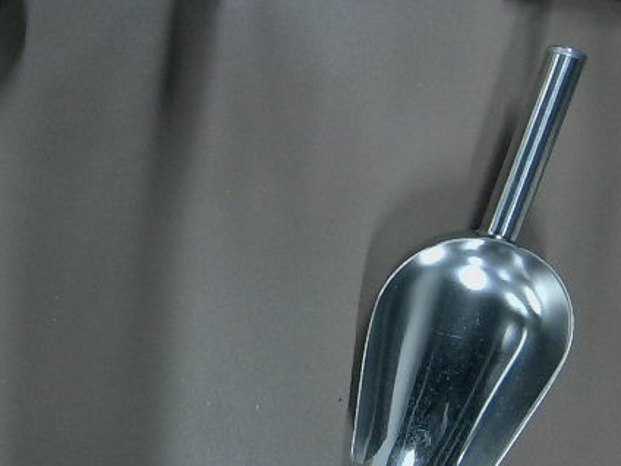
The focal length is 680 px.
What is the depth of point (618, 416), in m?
0.374
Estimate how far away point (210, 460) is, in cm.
37.6
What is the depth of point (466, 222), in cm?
37.2
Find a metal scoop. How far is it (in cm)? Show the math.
Location: (469, 337)
Edge pixels: (442, 240), (571, 325)
Size in the image = √((571 - 442)² + (325 - 240)²) = 154 px
True size ≈ 7.5 cm
Distance from the camera = focal length · true size / size in the image = 680 · 7.5 / 154 = 33.1 cm
